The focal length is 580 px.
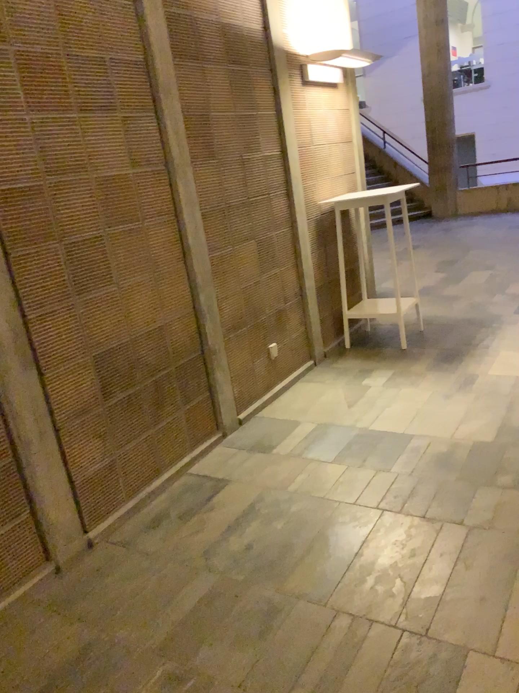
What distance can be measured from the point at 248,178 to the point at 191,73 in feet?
2.42

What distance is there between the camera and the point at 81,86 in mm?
2502

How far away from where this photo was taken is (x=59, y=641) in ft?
6.67

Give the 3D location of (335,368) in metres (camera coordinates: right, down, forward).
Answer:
(0.57, 0.22, 4.24)

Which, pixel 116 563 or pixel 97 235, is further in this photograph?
pixel 97 235

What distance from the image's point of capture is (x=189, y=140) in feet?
10.3

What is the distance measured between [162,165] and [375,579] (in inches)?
85.4

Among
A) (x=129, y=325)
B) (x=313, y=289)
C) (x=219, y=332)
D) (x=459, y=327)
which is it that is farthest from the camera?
(x=459, y=327)

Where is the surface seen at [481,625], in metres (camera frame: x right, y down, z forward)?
(0.70, 0.90, 1.81)

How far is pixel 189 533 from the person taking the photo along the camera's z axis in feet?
8.35

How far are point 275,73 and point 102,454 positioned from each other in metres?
2.76

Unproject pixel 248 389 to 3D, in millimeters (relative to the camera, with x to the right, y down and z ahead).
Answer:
(-62, 328, 3717)

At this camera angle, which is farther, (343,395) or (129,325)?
(343,395)

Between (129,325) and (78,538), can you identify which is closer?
(78,538)

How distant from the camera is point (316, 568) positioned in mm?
2186

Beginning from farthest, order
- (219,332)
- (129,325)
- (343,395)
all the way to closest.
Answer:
(343,395), (219,332), (129,325)

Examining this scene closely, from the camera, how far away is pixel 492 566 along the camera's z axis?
204 cm

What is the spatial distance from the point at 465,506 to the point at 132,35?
8.56 ft

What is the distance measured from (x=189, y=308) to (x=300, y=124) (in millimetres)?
1798

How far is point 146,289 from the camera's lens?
2887 millimetres

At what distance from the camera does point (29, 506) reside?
232 cm

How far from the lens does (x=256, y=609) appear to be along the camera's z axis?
204 cm

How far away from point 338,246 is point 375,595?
3221 millimetres
